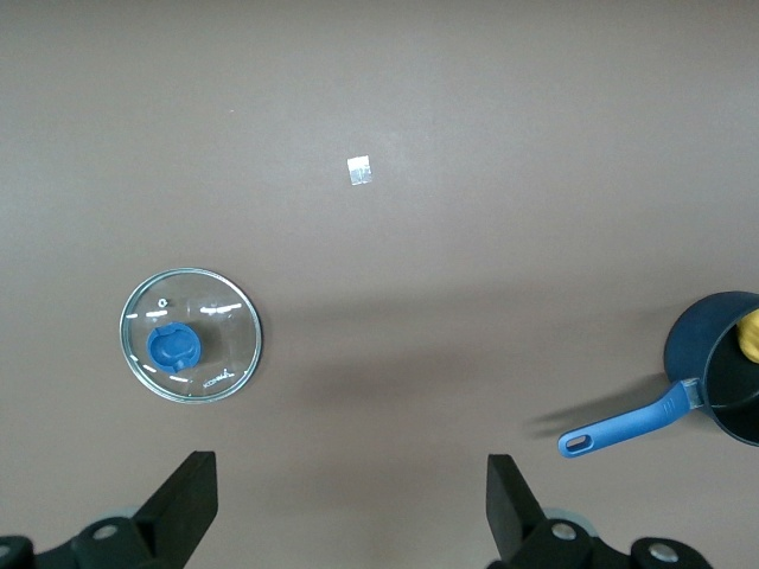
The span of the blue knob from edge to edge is 6.1 cm.
